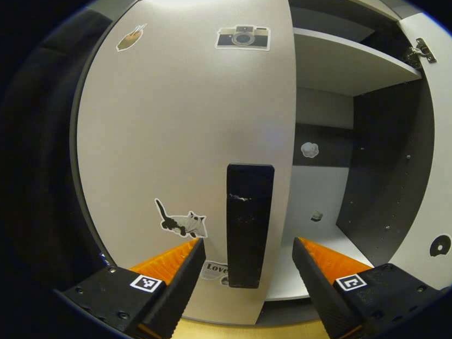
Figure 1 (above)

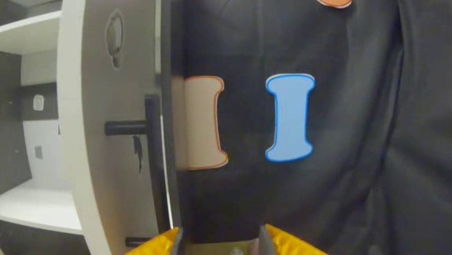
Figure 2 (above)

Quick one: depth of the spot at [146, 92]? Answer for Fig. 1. approximately 13.3 cm
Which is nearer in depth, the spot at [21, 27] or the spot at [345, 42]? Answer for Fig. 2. the spot at [21, 27]
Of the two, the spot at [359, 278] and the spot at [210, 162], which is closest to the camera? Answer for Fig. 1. the spot at [359, 278]
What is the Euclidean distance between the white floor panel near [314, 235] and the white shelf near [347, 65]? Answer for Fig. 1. approximately 45.7 cm
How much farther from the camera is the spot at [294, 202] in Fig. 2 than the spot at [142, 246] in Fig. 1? 69.4 cm
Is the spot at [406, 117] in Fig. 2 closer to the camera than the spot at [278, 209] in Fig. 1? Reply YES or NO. NO
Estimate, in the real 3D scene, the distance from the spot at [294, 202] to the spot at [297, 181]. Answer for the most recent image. approximately 9.8 cm
